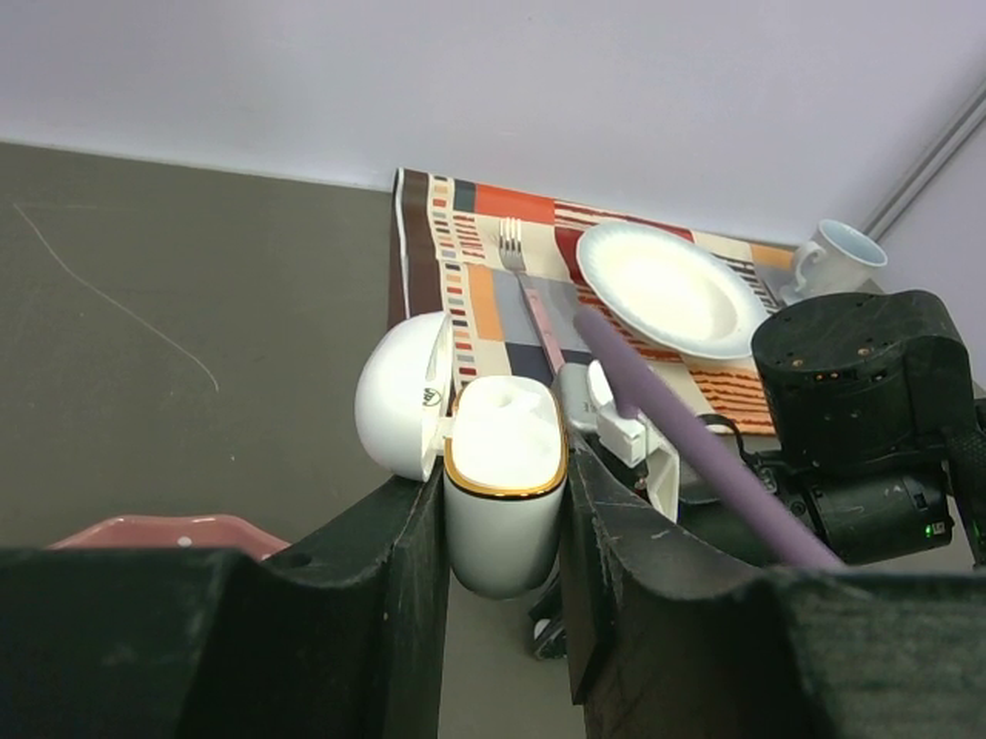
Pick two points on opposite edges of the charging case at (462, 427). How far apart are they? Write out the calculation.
True span ≈ 5.2 cm
Edge pixels: (392, 330), (554, 555)
Apparent span = √((554 - 392)² + (555 - 330)²) = 277 px
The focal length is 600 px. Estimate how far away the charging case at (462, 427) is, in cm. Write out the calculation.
Distance from the camera = focal length × true span / apparent span = 600 × 5.2 / 277 = 11.3 cm
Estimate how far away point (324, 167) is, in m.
0.622
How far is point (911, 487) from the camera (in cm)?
24.4
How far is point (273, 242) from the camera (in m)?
0.519
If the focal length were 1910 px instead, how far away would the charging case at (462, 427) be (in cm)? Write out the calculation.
Distance from the camera = focal length × true span / apparent span = 1910 × 5.2 / 277 = 35.9 cm
